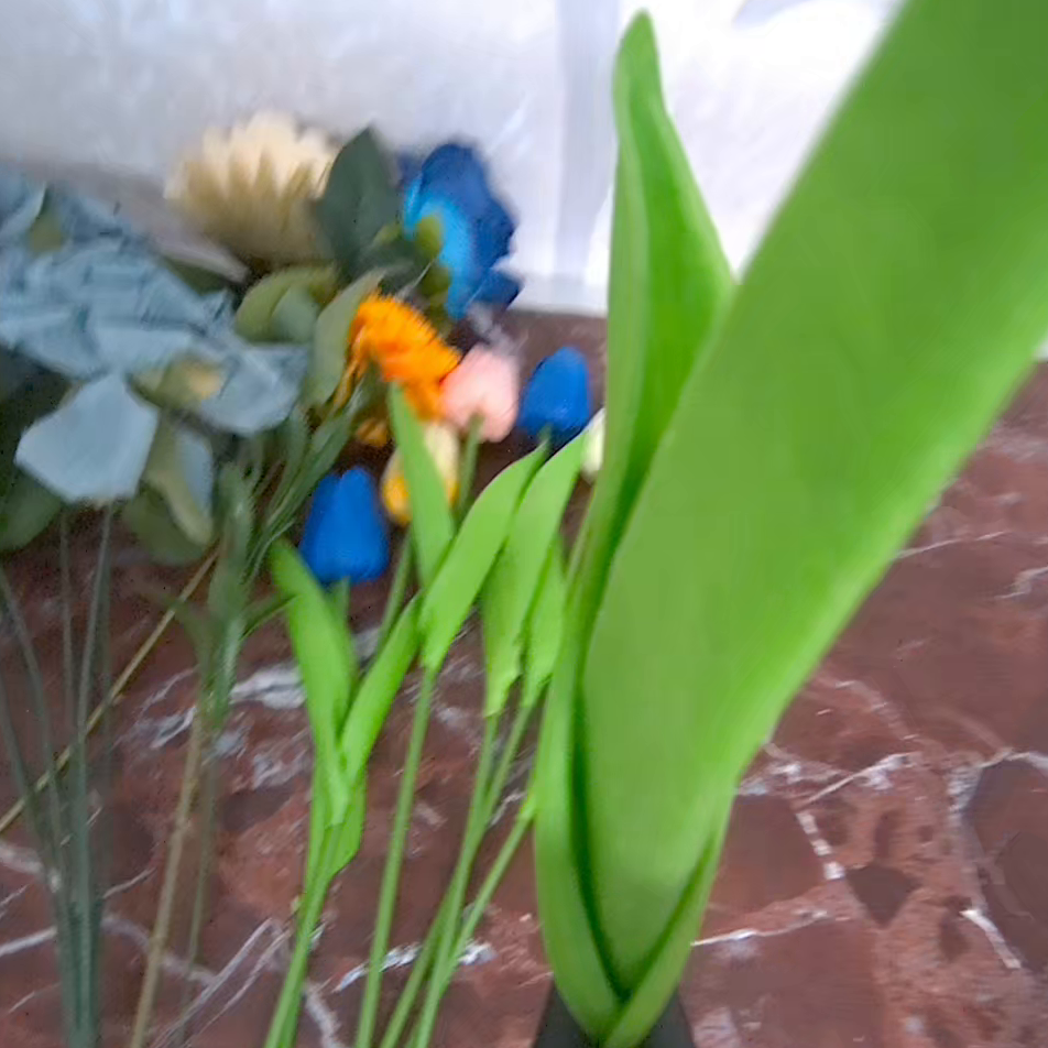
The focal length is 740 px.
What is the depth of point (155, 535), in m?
0.29
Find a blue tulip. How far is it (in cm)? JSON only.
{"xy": [341, 532], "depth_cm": 29.8}
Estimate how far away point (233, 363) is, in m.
0.26
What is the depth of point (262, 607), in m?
0.28
